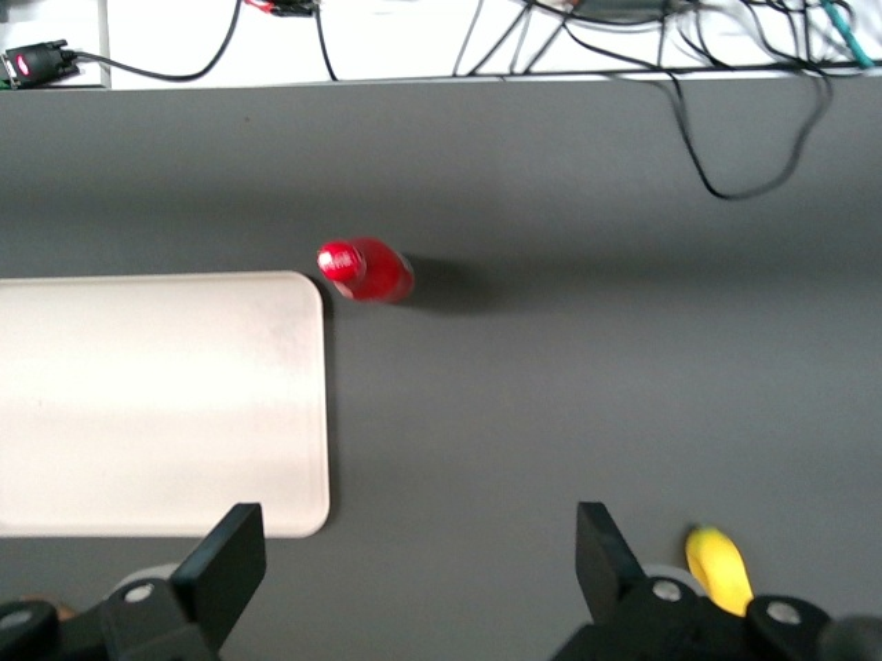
Can you tell me how I should move the hand, sideways, vertically and forward or back, to get to the red cap? Left 63 millimetres, up 73 millimetres and forward 214 millimetres.
